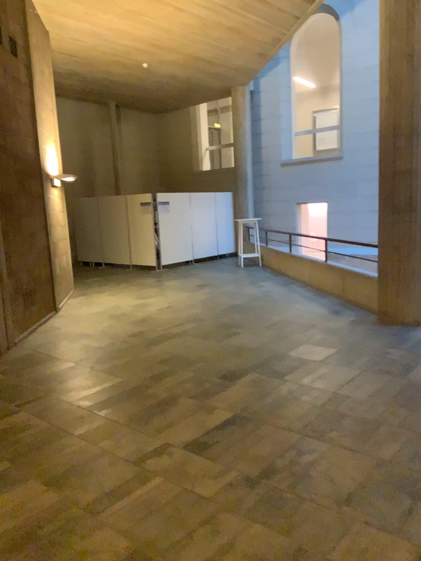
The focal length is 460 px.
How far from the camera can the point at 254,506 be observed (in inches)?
91.9

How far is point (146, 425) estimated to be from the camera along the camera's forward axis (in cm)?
326

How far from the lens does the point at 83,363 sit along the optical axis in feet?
15.0

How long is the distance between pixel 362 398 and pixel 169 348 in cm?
215

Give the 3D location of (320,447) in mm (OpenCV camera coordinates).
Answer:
(686, 1072, 2865)

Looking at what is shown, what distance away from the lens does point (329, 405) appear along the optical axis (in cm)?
344

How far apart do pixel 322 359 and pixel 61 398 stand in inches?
94.1

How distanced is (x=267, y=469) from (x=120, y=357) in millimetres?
2446

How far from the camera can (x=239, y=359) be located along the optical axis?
4543 mm

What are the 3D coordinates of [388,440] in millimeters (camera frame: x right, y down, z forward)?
(1118, 1041, 2893)

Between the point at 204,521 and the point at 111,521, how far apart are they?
0.45m

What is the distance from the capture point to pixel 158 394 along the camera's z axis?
380 cm

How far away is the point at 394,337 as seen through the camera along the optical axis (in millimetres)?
4930

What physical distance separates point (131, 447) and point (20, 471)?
2.19 feet

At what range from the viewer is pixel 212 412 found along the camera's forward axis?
3.44 m

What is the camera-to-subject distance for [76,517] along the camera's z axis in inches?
91.0

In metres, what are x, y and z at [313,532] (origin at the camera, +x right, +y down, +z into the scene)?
(0.48, 1.20, 2.14)
